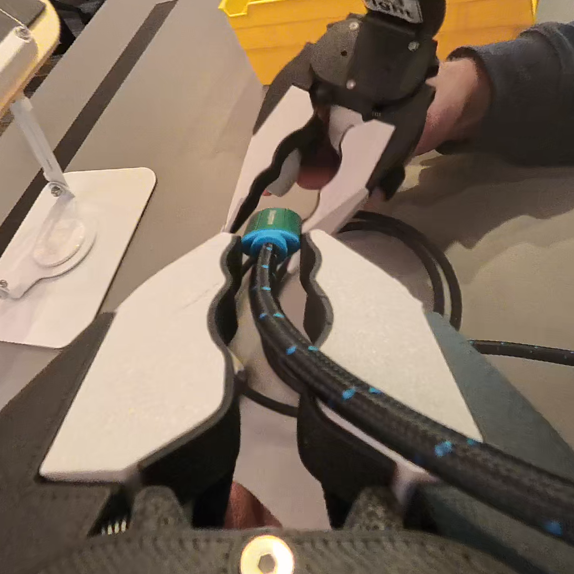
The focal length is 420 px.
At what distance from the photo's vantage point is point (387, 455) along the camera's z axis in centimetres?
6.7

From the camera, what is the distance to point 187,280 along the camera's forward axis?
0.102m

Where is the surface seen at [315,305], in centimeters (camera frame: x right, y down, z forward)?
(0.6, 0.4, 9.9)

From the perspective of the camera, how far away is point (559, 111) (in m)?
0.309

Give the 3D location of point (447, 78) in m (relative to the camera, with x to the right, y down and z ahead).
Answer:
(0.111, -0.147, 0.295)

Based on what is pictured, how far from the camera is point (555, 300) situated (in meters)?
0.297

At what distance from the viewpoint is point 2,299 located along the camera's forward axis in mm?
434

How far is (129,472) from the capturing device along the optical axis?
63mm

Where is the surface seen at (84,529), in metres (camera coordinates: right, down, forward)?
(-0.027, 0.032, 0.056)

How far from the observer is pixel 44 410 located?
0.071 metres

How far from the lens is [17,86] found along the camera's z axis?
34.1 centimetres

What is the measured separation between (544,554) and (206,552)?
42 mm

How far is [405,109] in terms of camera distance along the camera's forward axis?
0.247 metres
